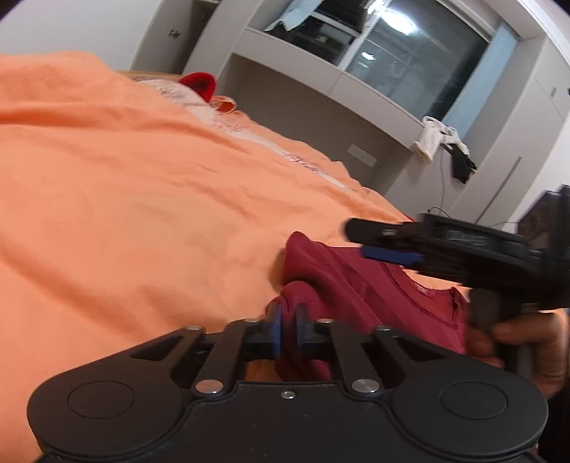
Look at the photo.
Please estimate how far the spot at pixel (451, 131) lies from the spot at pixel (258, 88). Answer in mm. 1549 millimeters
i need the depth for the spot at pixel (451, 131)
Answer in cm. 157.7 centimeters
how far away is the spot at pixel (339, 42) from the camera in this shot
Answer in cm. 180.6 centimeters
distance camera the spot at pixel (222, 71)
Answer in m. 1.445 meters
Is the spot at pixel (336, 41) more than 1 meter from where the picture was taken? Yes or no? Yes
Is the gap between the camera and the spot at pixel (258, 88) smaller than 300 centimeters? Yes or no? Yes
